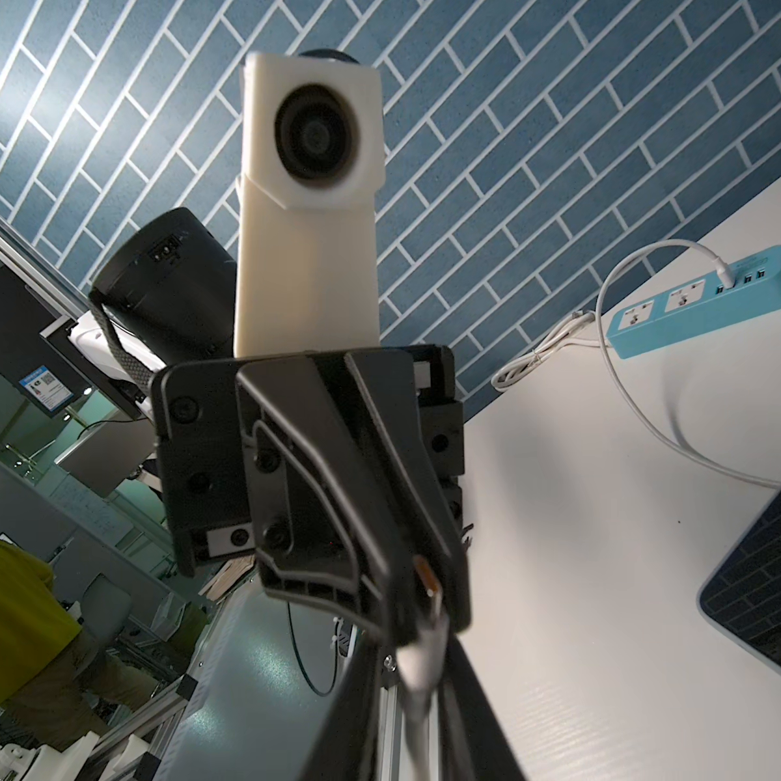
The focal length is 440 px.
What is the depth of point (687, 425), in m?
0.360
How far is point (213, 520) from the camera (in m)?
0.132
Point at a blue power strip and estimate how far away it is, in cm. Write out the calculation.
Position in the image: (697, 307)
Edges: (690, 279), (711, 330)
Apparent size = √((711 − 690)² + (330 − 279)²) = 55 px
Actual size ≈ 5.2 cm
Distance = focal length × actual size ÷ apparent size = 440 × 5.2 ÷ 55 = 41.6 cm
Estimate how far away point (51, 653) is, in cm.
182.8
